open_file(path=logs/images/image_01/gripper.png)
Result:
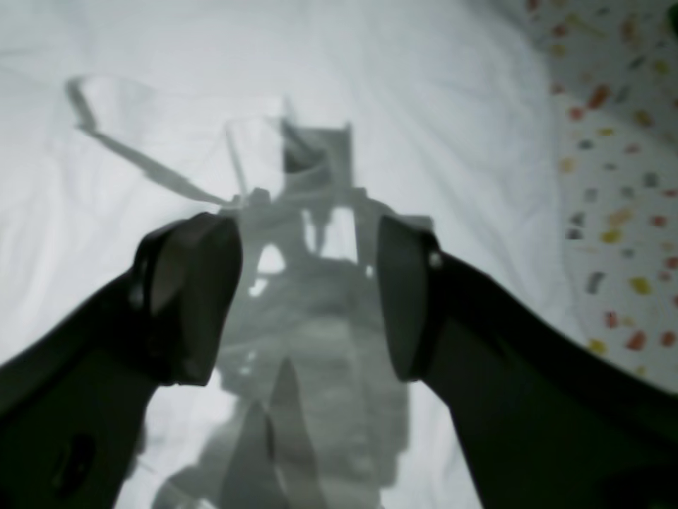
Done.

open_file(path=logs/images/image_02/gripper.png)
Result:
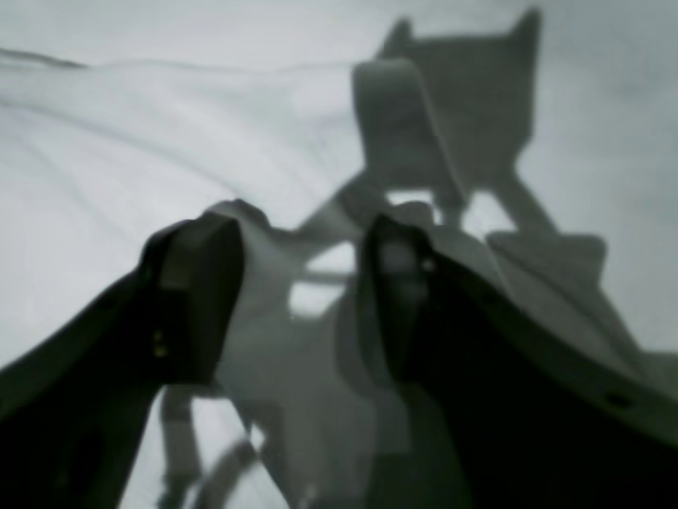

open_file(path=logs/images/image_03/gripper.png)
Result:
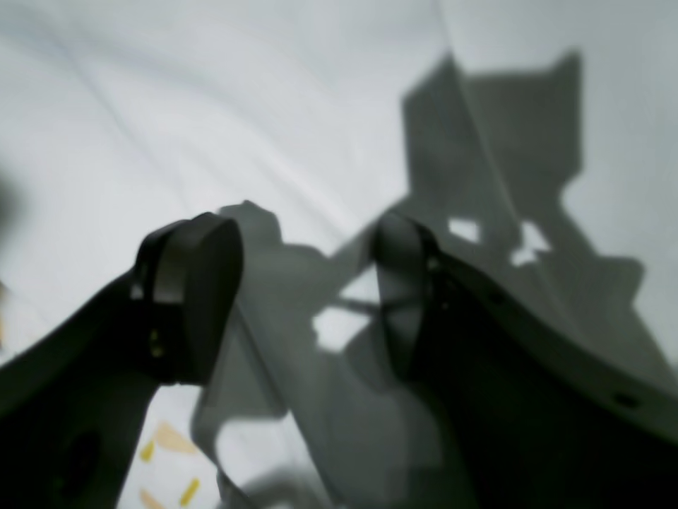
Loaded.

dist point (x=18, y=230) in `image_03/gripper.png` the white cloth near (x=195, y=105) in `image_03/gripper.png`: 9.5 cm
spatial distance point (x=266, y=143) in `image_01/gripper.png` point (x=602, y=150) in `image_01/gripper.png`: 20.5 cm
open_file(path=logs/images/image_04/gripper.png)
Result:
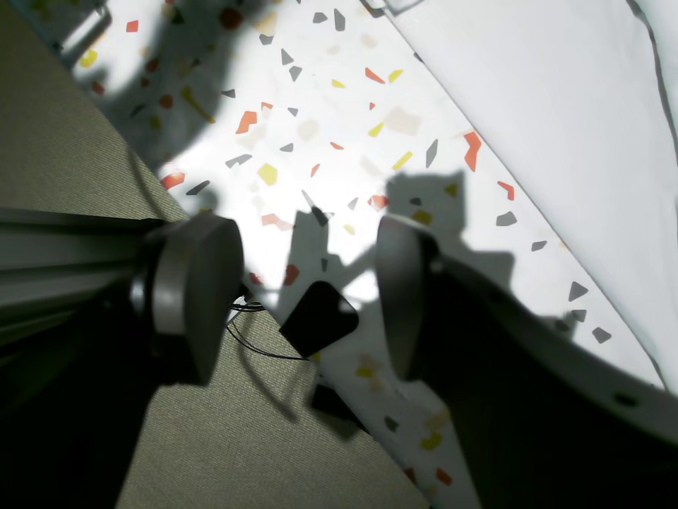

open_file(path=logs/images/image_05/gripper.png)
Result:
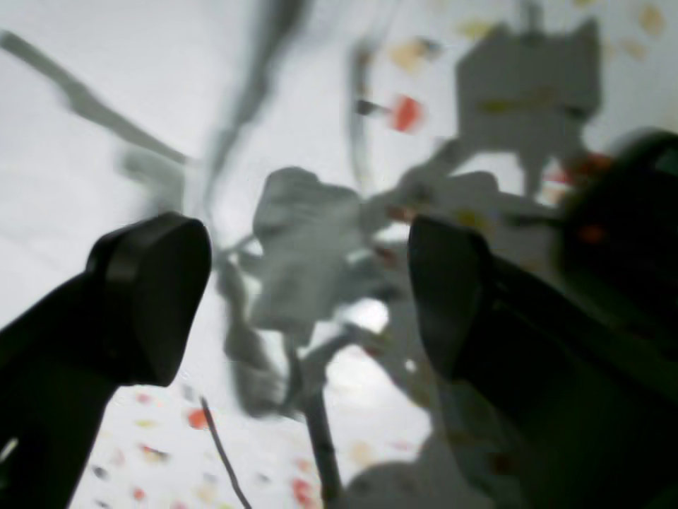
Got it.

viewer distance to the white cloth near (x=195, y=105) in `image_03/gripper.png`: 14.3 cm
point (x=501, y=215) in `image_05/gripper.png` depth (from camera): 16.2 cm
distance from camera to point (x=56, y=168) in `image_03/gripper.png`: 14.9 cm
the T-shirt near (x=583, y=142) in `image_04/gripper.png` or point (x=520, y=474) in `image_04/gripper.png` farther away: the T-shirt near (x=583, y=142) in `image_04/gripper.png`
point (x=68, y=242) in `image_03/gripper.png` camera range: 14.8 cm
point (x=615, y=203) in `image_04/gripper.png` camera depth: 22.1 cm
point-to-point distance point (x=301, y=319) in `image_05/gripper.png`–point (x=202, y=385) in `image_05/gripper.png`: 6.4 cm
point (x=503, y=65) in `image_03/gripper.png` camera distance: 13.0 cm
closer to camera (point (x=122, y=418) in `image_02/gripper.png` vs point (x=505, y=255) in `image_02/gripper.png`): point (x=122, y=418) in `image_02/gripper.png`
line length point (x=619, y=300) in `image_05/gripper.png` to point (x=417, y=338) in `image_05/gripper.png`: 7.2 cm
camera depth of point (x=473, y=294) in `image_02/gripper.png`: 8.1 cm
